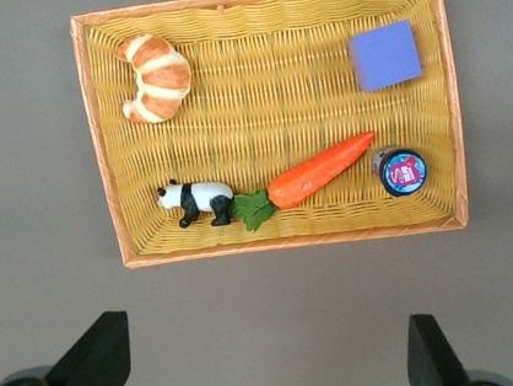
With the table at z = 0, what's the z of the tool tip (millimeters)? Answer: 424 mm.
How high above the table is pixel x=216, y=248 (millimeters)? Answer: 53 mm.
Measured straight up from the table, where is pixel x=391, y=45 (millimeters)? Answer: 66 mm.
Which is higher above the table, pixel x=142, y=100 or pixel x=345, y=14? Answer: Pixel x=142, y=100.
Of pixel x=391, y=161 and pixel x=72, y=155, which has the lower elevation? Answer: Pixel x=72, y=155.
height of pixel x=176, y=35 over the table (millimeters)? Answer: 19 mm.
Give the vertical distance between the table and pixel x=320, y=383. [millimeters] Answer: 0 mm.
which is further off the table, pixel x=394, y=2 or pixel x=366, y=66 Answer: Pixel x=366, y=66.
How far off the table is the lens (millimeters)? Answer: 579 mm.
